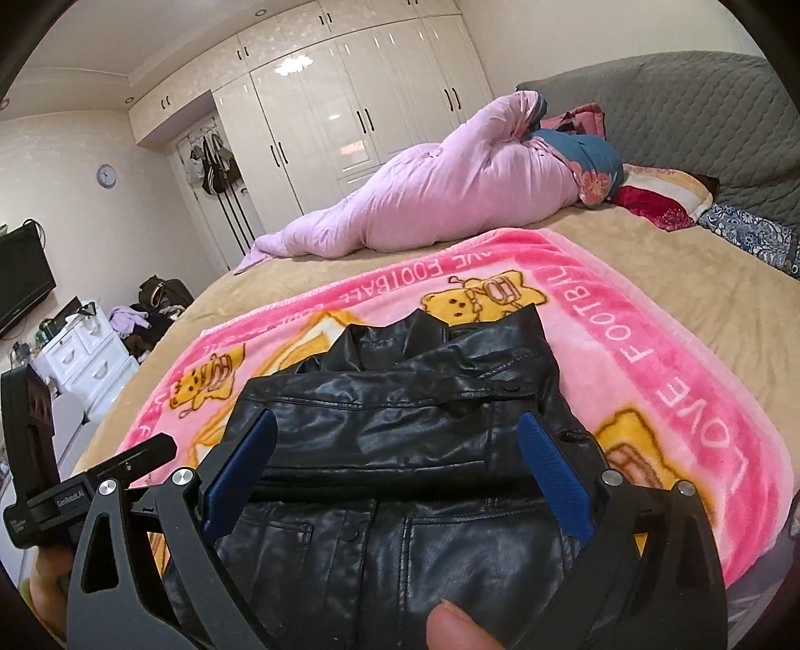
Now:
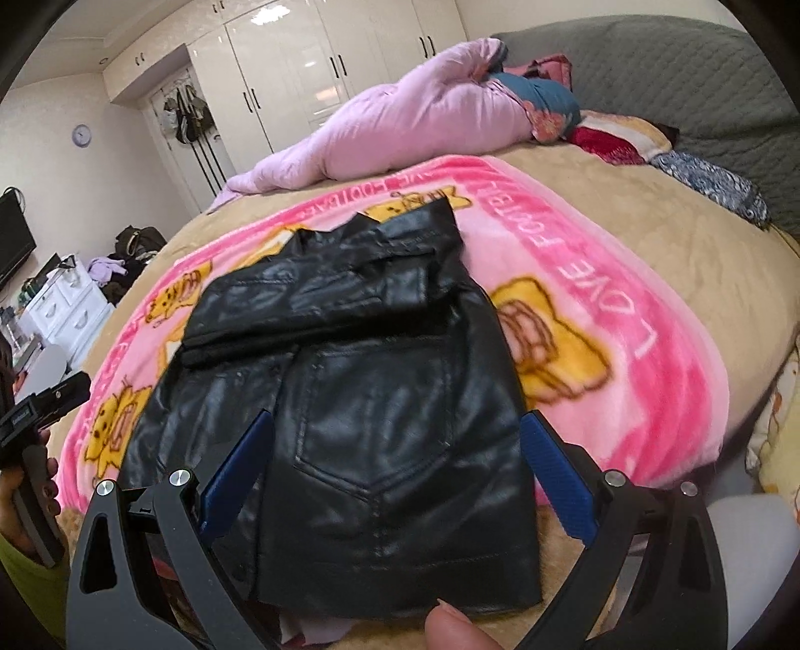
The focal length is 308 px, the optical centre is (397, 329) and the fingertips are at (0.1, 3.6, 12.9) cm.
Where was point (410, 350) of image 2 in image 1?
[520, 522]
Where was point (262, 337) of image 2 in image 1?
[327, 485]
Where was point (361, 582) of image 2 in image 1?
out of view
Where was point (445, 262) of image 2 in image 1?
[546, 397]
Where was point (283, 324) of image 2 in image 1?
[356, 477]
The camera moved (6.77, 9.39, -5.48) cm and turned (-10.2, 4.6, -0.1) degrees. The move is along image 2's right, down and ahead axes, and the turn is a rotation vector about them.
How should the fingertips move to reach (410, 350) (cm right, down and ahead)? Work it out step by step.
Same point in image 1: (520, 522)
Lens distortion: too large to triangulate
Depth by eye ≈ 27.5 cm
Right of the camera = (x − centre x) × depth ÷ focal length = (410 − 397) × 27.5 ÷ 308 = 1.2 cm
Down from the camera = (y − centre y) × depth ÷ focal length = (350 − 329) × 27.5 ÷ 308 = 1.9 cm
Offset = (right, down, depth) − fingertips = (1.2, 1.9, 27.5) − (0.1, 3.6, 12.9) = (1.1, -1.7, 14.6) cm
Would the fingertips close on that exact spot? no
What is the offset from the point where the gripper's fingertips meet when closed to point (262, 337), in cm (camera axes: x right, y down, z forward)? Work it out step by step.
Same point in image 1: (327, 485)
Lens distortion: too large to triangulate
Depth by eye ≈ 34.0 cm
Right of the camera ≈ -16.1 cm
Down from the camera ≈ 1.0 cm
Offset = (right, down, depth) − fingertips = (-16.1, 1.0, 34.0) − (0.1, 3.6, 12.9) = (-16.2, -2.6, 21.1) cm
Would the fingertips close on that exact spot? no
